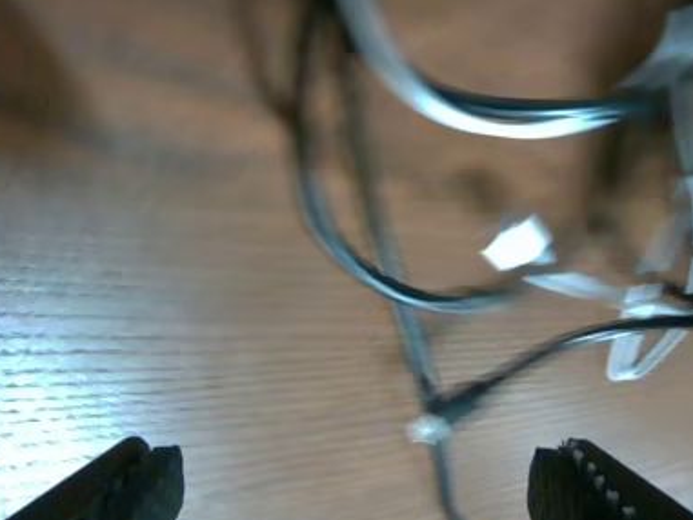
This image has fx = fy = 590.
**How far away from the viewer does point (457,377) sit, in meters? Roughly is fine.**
0.23 metres

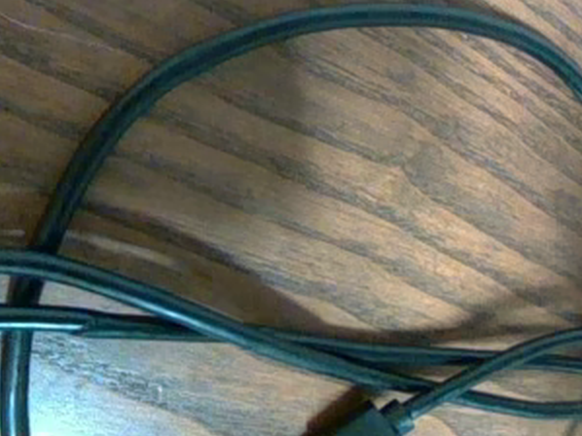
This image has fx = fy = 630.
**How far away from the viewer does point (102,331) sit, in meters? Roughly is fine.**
0.12 metres

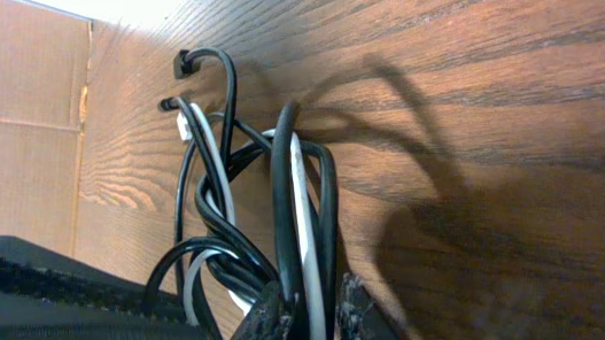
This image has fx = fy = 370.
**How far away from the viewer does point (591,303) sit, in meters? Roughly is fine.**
0.07 metres

